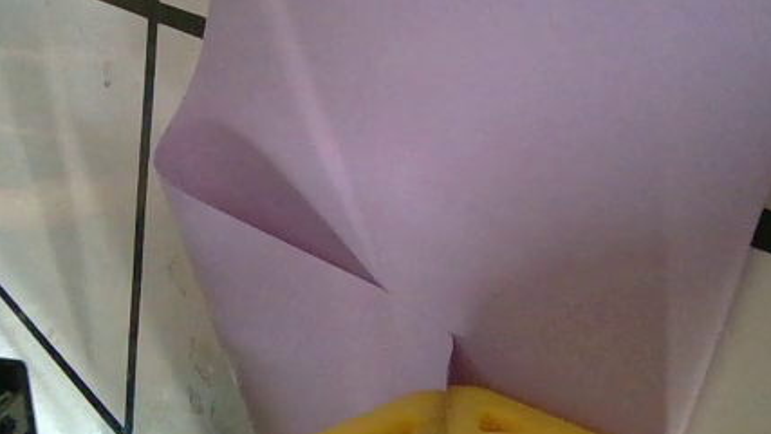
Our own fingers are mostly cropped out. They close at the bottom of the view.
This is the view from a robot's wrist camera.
(1) If I want the jaws centered on the sheet at column 576, row 31 vertically in the wrist view, how far up or down do I go in cm? Answer in a sentence.
Solution: On the wrist cam picture, the sheet at column 576, row 31 is away from where the fingers aim, vertically, by 5.0 cm up.
(2) Measure the sideways offset of the sheet at column 576, row 31 from the jaws. (Unit: cm) Answer in a sentence.
Solution: The arm's lateral step to align the jaws with the sheet at column 576, row 31 is 1.4 cm to the right.
(3) How far does the sheet at column 576, row 31 lie from the point of view of this shot in cm? Answer in a sentence.
Solution: The distance between the lens and the sheet at column 576, row 31 is 7.9 cm.
